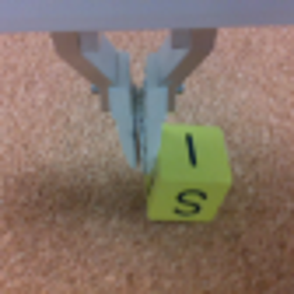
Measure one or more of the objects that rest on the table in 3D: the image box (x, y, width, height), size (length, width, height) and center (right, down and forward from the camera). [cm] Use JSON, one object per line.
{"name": "yellow-green letter cube", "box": [147, 122, 84, 98], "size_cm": [3.5, 3.1, 4.3], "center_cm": [1.8, 1.6, 18.5]}

